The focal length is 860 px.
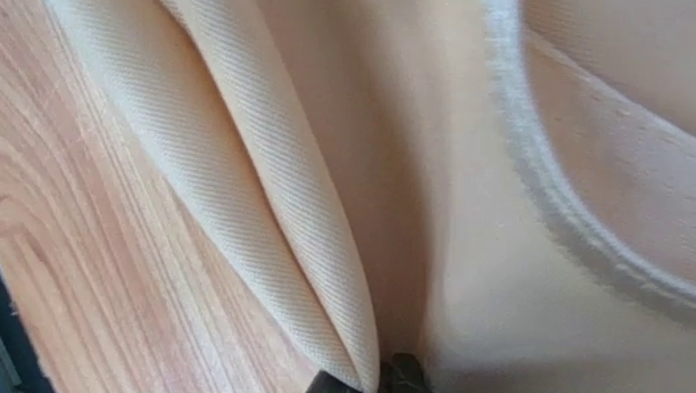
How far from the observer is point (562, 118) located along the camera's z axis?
121 millimetres

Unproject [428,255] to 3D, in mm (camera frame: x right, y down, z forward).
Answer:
(13, 10, 135)

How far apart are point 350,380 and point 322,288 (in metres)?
0.01

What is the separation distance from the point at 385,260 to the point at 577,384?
3.5 cm

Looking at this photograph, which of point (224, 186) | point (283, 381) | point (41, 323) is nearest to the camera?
point (224, 186)

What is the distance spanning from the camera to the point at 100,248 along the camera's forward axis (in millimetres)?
186

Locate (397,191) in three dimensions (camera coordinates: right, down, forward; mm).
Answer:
(8, -1, 135)

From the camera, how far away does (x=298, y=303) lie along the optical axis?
0.14m

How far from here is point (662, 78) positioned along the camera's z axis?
116 millimetres

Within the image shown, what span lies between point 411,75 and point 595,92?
1.10 inches

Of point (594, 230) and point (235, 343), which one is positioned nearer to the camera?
point (594, 230)

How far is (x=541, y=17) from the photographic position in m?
0.12

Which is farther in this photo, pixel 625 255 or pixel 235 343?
pixel 235 343

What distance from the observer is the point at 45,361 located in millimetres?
207

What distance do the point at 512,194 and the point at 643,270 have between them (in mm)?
21

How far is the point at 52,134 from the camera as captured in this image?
0.605 feet

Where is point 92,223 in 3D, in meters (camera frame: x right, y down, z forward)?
(-0.055, 0.006, 0.186)

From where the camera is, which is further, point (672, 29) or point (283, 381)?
point (283, 381)

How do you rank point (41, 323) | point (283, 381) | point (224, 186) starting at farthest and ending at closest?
point (41, 323)
point (283, 381)
point (224, 186)

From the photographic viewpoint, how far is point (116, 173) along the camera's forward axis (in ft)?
0.58

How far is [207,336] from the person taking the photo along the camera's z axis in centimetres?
17.6

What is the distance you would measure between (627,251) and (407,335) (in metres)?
0.04

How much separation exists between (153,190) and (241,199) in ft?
0.14
